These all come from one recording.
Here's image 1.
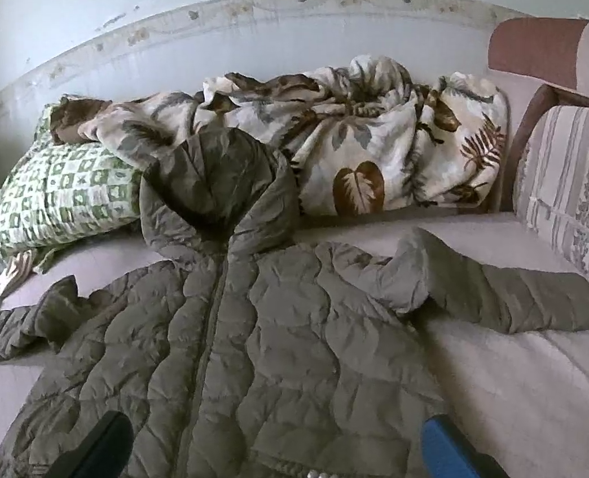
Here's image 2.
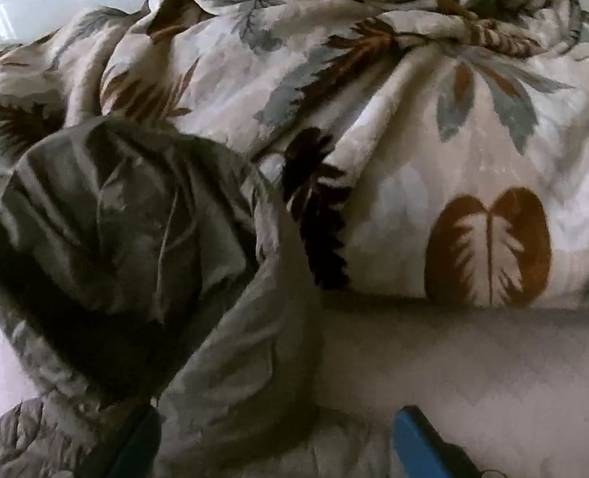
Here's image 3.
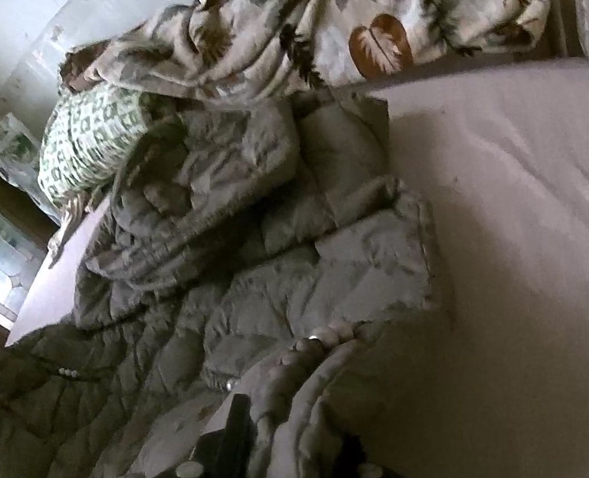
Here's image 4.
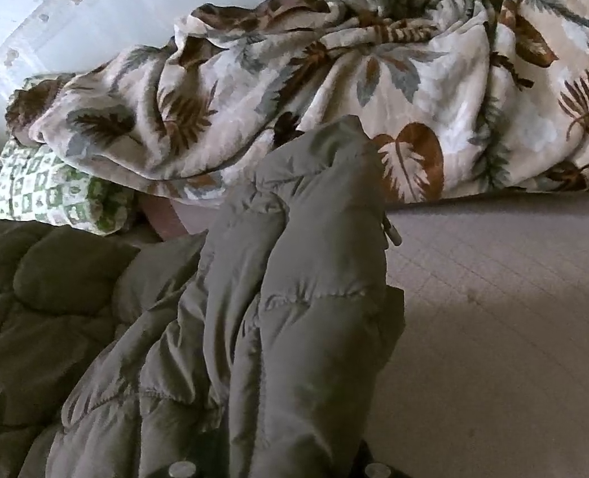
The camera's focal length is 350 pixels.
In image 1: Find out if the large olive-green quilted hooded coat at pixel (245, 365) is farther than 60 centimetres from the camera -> nope
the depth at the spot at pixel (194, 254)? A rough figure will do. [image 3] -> 32 centimetres
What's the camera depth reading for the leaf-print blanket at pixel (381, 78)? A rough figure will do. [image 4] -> 47 centimetres
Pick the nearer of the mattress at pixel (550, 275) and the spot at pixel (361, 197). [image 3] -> the mattress at pixel (550, 275)
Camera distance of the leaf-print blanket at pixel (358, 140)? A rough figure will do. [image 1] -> 73 centimetres
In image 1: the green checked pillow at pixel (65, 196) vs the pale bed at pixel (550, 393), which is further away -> the green checked pillow
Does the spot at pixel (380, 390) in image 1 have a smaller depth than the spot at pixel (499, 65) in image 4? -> yep
